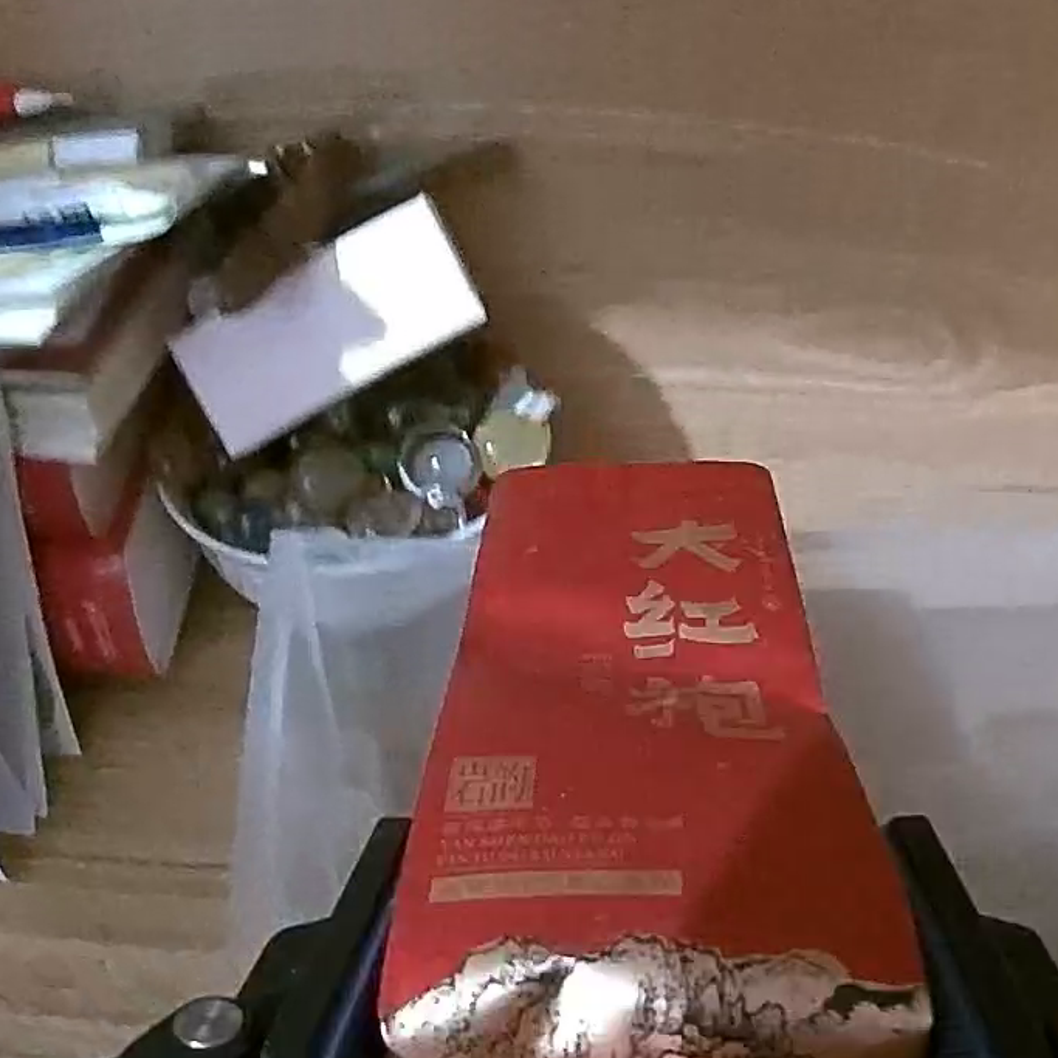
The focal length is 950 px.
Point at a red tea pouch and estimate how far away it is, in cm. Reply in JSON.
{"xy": [652, 928], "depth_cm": 8.9}
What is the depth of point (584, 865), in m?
0.097
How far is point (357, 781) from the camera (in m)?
0.209
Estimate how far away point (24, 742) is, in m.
0.195
